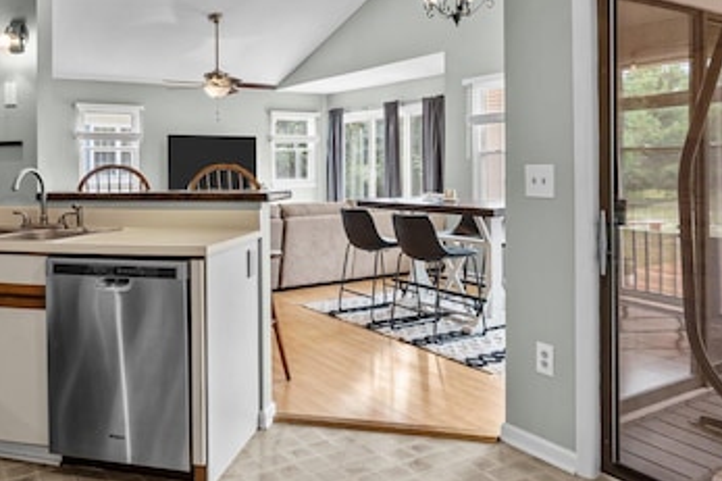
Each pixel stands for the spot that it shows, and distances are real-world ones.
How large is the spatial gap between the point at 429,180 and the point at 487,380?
4.98 m

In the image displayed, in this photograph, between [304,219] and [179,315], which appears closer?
[179,315]

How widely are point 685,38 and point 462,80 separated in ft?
16.6

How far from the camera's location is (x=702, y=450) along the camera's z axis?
2.36 m

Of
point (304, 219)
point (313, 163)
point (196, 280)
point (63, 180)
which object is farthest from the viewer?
point (313, 163)

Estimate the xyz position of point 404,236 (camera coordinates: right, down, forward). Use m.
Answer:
(0.30, -0.04, 4.66)

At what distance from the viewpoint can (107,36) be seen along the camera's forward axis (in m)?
7.24

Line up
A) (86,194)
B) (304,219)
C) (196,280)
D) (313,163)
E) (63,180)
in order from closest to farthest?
(196,280), (86,194), (304,219), (63,180), (313,163)

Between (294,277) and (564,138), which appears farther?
(294,277)

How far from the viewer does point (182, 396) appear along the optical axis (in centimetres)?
232

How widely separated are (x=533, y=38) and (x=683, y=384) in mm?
1359

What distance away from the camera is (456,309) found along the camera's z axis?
17.7 feet

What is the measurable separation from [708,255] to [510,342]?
0.86m

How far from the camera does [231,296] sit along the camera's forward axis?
2.54 m

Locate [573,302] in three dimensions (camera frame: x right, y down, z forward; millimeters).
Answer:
(783, 221, 2549)

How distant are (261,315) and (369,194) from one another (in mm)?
7199

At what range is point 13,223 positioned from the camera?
3.05 m

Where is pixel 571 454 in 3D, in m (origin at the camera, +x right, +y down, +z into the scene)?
(0.78, 0.79, 2.63)

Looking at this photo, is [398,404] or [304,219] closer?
[398,404]

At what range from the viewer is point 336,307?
5.36 metres

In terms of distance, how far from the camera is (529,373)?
2757mm

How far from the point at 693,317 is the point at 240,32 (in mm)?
6728

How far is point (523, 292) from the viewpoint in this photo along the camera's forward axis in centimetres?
274
